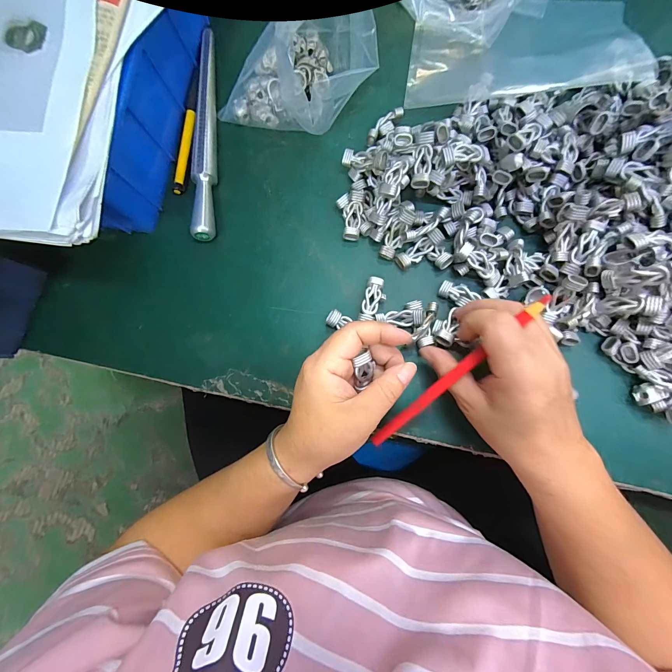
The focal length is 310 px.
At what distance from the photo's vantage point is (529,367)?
7.49 inches

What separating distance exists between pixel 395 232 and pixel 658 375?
0.242 m

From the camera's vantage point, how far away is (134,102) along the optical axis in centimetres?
25.5

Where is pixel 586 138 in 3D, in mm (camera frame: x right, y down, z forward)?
(214, -168, 265)

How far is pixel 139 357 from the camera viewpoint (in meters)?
0.302

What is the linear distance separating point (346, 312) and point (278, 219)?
0.385 ft

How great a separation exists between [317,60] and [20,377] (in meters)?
1.508

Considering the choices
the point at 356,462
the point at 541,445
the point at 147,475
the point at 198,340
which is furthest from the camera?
the point at 147,475

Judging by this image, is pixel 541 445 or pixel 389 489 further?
pixel 389 489

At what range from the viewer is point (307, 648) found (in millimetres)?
155

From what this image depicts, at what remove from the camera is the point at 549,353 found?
7.92 inches

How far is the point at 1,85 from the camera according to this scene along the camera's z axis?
0.745ft

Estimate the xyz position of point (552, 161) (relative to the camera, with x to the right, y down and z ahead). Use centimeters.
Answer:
(18.7, -15.1, 27.0)

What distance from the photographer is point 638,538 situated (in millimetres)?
211

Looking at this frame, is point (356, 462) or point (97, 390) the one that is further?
point (97, 390)

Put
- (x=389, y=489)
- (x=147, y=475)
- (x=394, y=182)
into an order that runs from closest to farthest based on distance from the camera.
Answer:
1. (x=394, y=182)
2. (x=389, y=489)
3. (x=147, y=475)

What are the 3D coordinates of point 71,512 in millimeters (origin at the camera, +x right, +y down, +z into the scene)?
(-950, 634, 1117)

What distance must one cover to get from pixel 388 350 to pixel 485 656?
0.604 feet

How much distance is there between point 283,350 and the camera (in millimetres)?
289

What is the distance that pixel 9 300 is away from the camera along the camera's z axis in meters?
0.288

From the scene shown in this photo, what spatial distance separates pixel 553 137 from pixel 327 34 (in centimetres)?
24.7

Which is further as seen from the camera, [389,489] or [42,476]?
[42,476]

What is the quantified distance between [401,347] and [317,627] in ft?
0.639
